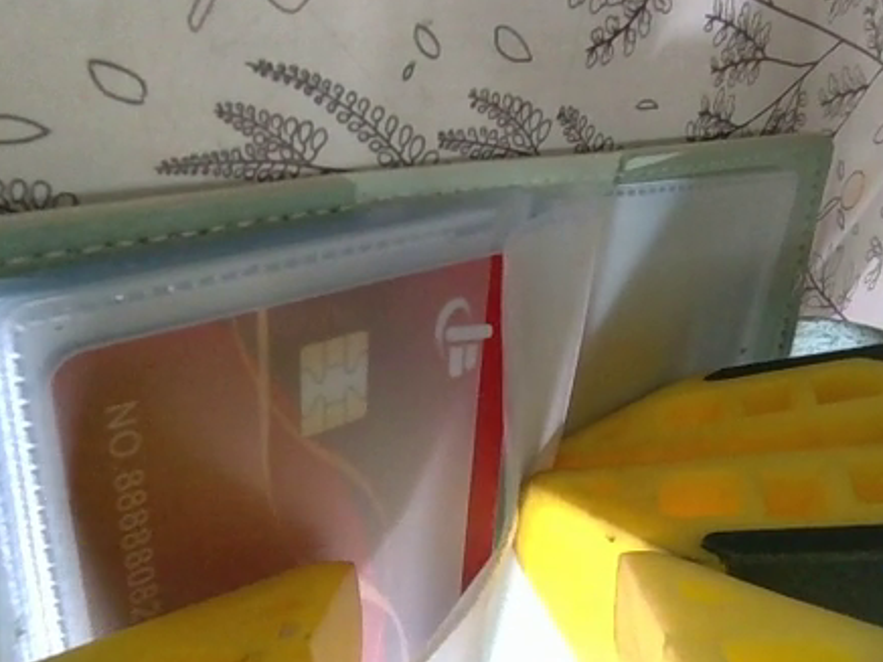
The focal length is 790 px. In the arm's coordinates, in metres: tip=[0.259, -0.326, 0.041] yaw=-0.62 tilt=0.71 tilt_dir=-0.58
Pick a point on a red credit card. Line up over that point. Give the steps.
Red credit card: at (266, 430)
Where the gripper would land: (421, 538)
Error right in the image: about -0.019 m
Error up in the image: about 0.025 m
Image right, in the arm's axes = (cos(yaw), sin(yaw)) = (cos(-0.62), sin(-0.62)) = (0.814, -0.581)
Image up, in the arm's axes = (-sin(yaw), cos(yaw)) = (0.581, 0.814)
Move = error right * image right + error up * image up = -0.019 * (0.814, -0.581) + 0.025 * (0.581, 0.814) = (-0.001, 0.031) m
New position = tip + move = (0.259, -0.326) + (-0.001, 0.031) = (0.258, -0.295) m
Length of the move = sqrt((-0.001)^2 + 0.031^2) = 0.031 m
Already lined up (within 0.02 m)? 0.031 >= 0.02, so no
